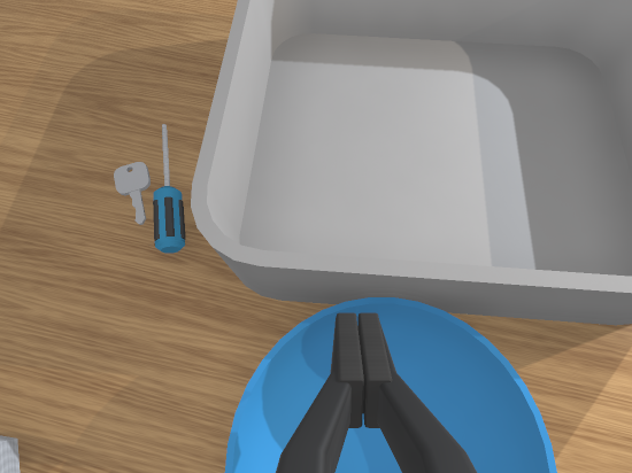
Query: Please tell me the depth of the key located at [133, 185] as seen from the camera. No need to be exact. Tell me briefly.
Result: Roughly 24 centimeters.
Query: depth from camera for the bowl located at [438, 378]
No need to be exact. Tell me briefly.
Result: Close to 19 centimeters.
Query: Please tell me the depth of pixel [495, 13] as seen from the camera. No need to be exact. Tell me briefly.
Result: 26 centimeters.
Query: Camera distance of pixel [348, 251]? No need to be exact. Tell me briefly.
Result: Looks like 22 centimeters.
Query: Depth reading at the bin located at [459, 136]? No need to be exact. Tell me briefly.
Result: Maybe 25 centimeters.
